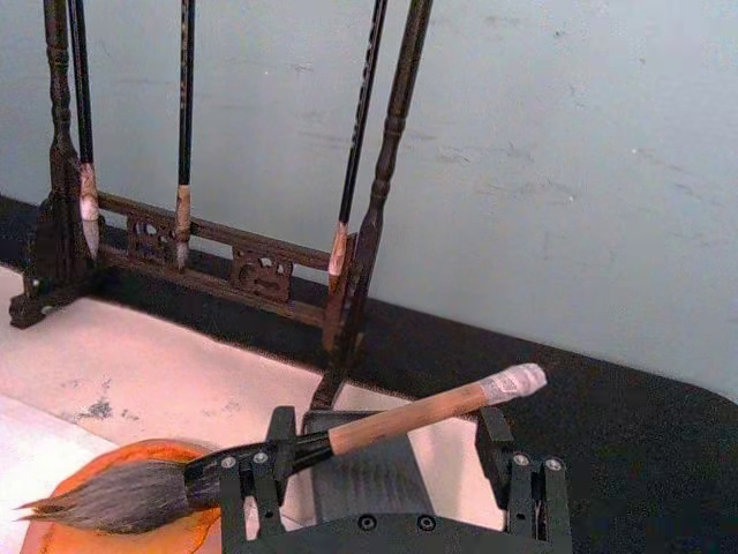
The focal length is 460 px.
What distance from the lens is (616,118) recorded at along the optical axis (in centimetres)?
39.1

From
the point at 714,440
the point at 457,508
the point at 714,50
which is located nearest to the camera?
the point at 457,508

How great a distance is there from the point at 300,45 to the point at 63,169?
235 millimetres

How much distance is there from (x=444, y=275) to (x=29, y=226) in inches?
18.93

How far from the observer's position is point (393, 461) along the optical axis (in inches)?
9.73

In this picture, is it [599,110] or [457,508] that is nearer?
[457,508]

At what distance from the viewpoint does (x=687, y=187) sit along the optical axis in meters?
0.398

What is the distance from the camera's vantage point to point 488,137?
424 millimetres

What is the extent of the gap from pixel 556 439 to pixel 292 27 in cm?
43.1

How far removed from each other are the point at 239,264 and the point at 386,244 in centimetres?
18.8

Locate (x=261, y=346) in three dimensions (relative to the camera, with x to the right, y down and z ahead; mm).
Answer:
(-90, 60, 390)

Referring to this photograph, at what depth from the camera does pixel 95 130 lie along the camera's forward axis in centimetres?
52.7

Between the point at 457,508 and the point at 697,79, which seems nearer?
the point at 457,508

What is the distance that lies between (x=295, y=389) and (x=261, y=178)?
25.1 cm

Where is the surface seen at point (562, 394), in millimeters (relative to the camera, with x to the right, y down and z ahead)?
(176, 105, 407)

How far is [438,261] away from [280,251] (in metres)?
0.205

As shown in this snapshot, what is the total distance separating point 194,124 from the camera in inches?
19.38

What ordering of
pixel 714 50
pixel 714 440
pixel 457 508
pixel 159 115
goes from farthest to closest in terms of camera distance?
pixel 159 115, pixel 714 440, pixel 714 50, pixel 457 508

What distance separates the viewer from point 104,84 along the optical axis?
1.642 feet

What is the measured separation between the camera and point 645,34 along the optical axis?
363mm

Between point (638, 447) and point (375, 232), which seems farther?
point (638, 447)

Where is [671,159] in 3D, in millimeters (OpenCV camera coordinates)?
(267, -103, 393)

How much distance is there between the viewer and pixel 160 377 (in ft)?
1.110
